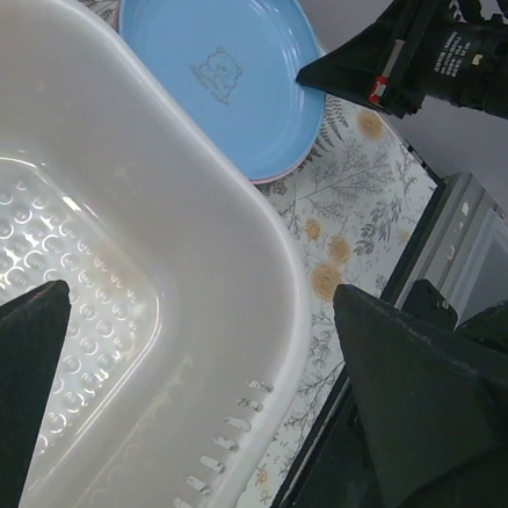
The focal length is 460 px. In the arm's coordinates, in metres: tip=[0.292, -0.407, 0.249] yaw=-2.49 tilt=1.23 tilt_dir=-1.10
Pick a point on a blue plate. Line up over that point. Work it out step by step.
Blue plate: at (215, 24)
Where the gripper would land: (67, 343)
Error right in the picture ≈ 0.096 m
Error up in the picture ≈ 0.287 m
Picture right, in the arm's axes = (cos(yaw), sin(yaw)) = (cos(-2.49), sin(-2.49)) = (-0.795, -0.606)
Picture up, in the arm's axes = (-sin(yaw), cos(yaw)) = (0.606, -0.795)
Move = error right * picture right + error up * picture up = 0.096 * (-0.795, -0.606) + 0.287 * (0.606, -0.795) = (0.098, -0.286) m
Goal = tip + move = (0.292, -0.407) + (0.098, -0.286) = (0.390, -0.693) m
Distance to move = sqrt(0.098^2 + (-0.286)^2) = 0.302 m
Lined up to begin with (within 0.02 m)? 0.302 >= 0.02, so no
